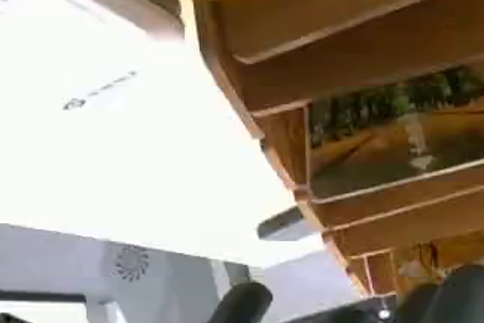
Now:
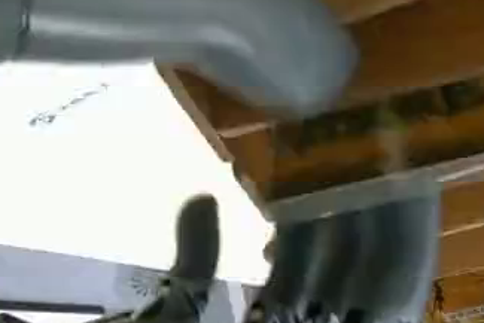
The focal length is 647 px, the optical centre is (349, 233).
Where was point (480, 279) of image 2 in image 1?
[469, 239]
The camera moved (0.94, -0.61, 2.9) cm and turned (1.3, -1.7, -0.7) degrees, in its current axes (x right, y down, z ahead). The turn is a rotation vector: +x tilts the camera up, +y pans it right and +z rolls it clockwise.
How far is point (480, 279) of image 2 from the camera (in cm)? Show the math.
Match in image 1: (469, 239)
Lens distortion: small
With the camera's turn undone = (469, 239) rotated by (-1.3, 1.7, 0.7) degrees = (489, 255)
Parallax in y = 255 - 279 = -24 px
Pixels from centre = 255 - 233 = 22 px
Depth = (focal length · move down - pixels from centre · move ahead) / parallax = (647 · (-0.61) - 22 · 2.9) / (-24) = (-394.67 - 63.8) / (-24) = -458.47 / (-24) = 19.1 cm
